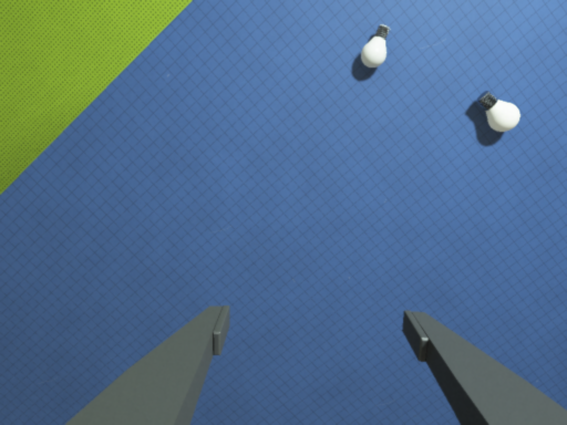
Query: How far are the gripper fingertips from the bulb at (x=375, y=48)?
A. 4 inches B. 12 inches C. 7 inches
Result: B
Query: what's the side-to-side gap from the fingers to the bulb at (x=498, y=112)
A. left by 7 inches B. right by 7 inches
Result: B
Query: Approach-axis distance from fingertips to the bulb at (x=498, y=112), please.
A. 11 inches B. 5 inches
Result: A
